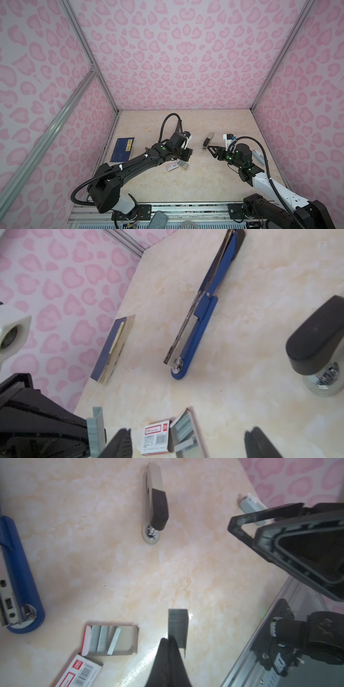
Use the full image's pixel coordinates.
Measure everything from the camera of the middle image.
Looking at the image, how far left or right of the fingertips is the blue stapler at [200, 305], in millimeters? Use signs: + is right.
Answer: +29
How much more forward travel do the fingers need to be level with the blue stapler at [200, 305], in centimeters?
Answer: 27.9
